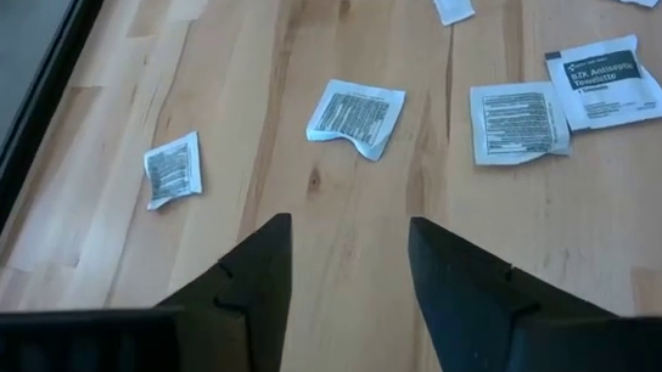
gripper lateral delta to the white packet located at 359,110: right by 1.7 cm
the white packet located at 359,110 along-axis offset from fingertips: 16.9 cm
